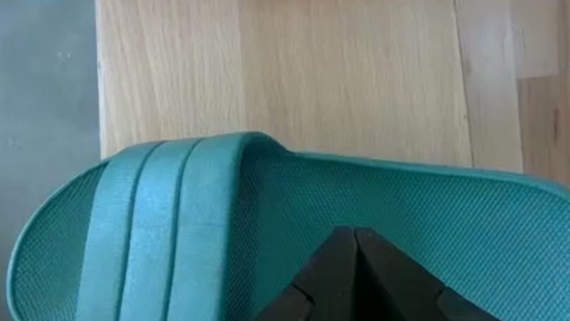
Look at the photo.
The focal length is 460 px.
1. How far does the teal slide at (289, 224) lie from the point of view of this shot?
18.9 cm.
